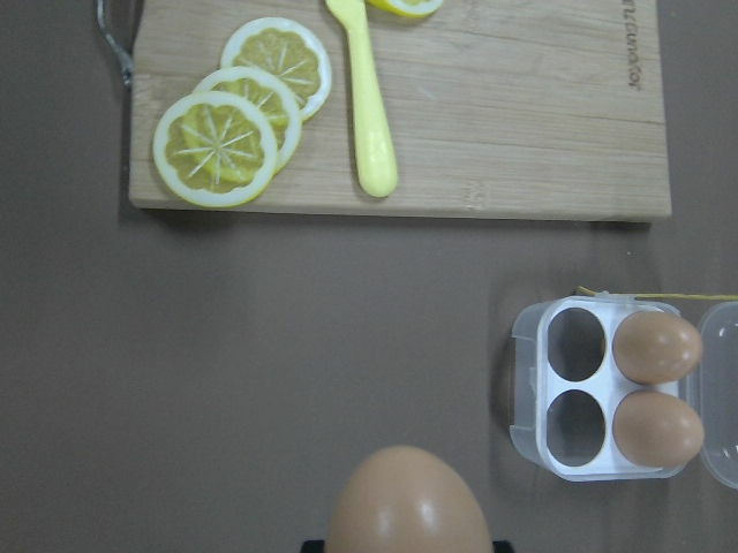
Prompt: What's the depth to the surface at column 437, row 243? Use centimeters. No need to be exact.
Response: 32 centimeters

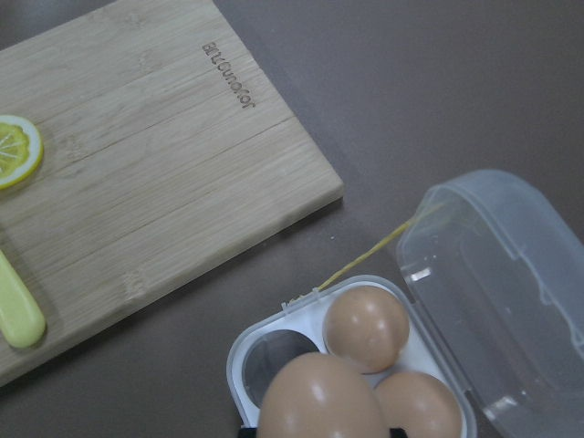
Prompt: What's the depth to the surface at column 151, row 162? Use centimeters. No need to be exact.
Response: 28 centimeters

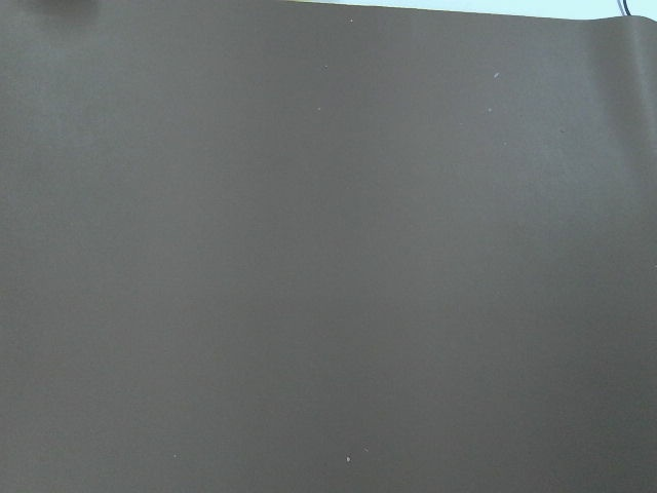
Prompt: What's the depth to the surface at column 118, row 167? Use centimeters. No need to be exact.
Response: 44 centimeters

